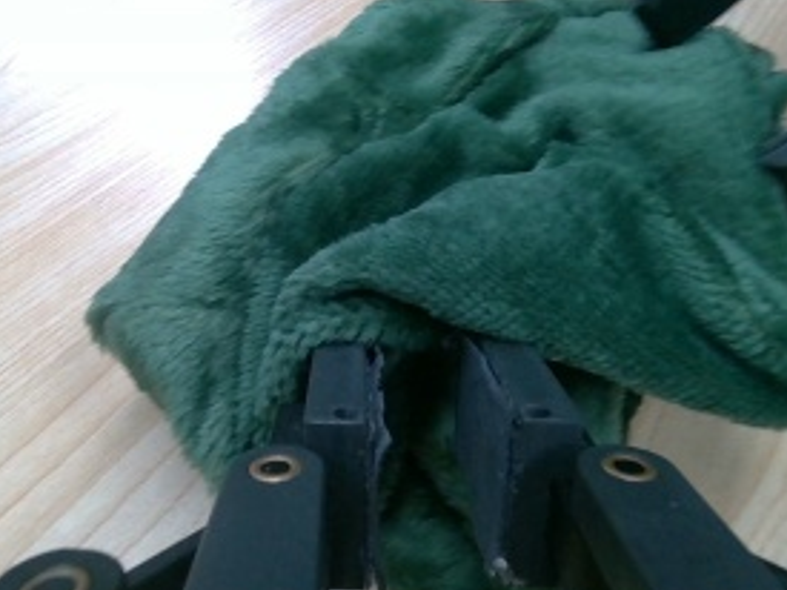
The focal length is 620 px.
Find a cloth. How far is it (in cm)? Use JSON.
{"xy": [619, 219], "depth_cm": 9.5}
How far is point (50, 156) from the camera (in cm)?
20.4
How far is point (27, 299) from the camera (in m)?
0.17
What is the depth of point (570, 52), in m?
0.14
